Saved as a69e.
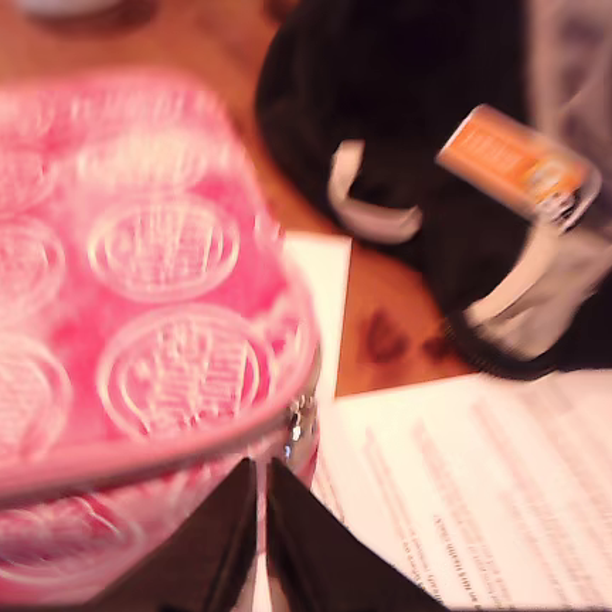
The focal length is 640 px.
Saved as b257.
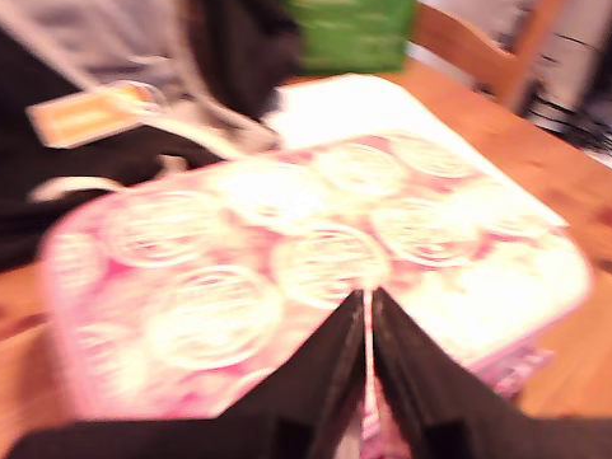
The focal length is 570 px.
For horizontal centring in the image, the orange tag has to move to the right.
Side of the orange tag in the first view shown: right.
